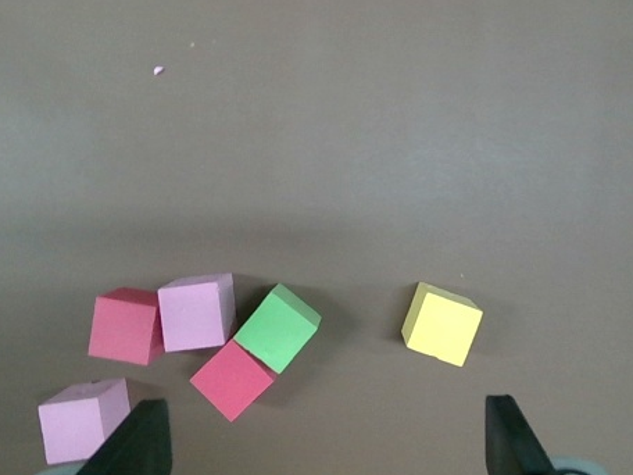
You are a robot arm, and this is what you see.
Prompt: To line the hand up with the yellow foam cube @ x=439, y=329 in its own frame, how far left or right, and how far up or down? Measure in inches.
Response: Aligning the claw with the yellow foam cube @ x=439, y=329 in the gripper's own frame takes 3.4 in right and 3.9 in down.

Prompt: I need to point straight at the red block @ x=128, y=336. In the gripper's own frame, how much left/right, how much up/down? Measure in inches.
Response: To center the red block @ x=128, y=336 on the tool axis, the gripper moves 8.6 in left and 4.3 in down.

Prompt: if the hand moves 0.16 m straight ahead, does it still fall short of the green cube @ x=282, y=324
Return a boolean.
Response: true

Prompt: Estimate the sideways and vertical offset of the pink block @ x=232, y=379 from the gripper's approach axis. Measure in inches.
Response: To center the pink block @ x=232, y=379 on the tool axis, the gripper moves 4.5 in left and 5.9 in down.

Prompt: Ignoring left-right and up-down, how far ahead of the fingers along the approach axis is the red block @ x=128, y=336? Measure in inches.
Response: I'd say 13.9 in.

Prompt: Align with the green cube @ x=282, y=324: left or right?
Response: Left.

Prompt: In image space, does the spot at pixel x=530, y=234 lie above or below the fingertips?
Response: The spot at pixel x=530, y=234 appears above the fingertips in the photo.

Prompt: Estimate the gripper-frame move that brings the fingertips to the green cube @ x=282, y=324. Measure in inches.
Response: Measured from the fingertips in the gripper frame, the green cube @ x=282, y=324 lies 2.6 in left, 3.7 in down and 13.8 in forward.

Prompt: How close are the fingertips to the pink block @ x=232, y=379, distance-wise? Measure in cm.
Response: The fingertips are 39.4 cm from the pink block @ x=232, y=379.

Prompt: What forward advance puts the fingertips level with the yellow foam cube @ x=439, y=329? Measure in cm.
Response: Roughly 34.4 cm ahead of the tips.

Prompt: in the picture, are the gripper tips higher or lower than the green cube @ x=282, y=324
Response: The gripper tips are lower in the picture.

